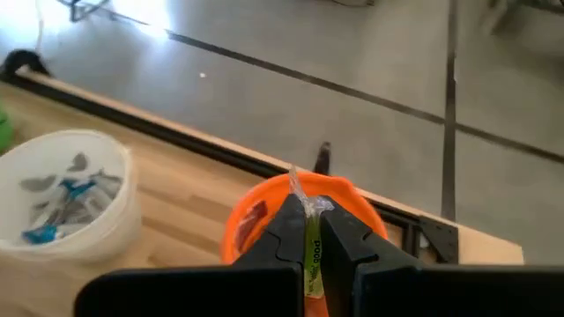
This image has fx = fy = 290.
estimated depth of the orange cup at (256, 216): 12.9 inches.
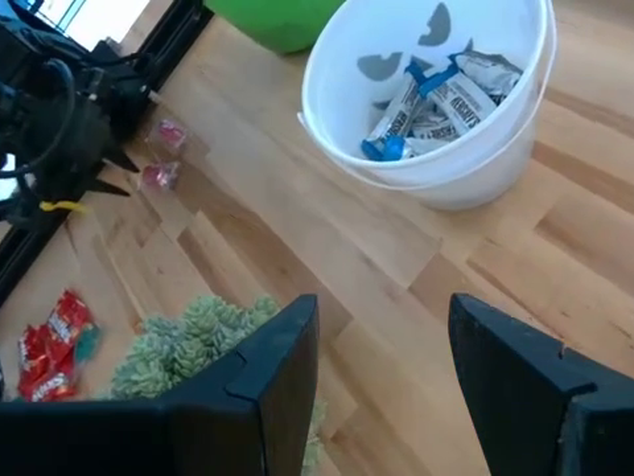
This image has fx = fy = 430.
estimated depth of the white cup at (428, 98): 13.0 inches.
